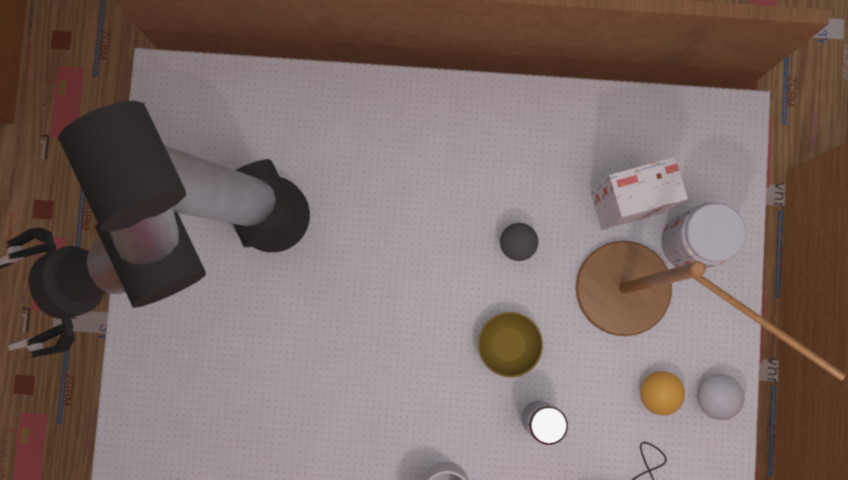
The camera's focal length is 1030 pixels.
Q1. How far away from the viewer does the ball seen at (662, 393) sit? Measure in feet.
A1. 4.8 ft

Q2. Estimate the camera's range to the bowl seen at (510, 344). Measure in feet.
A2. 5.0 ft

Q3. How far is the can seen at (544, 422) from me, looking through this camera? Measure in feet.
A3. 4.6 ft

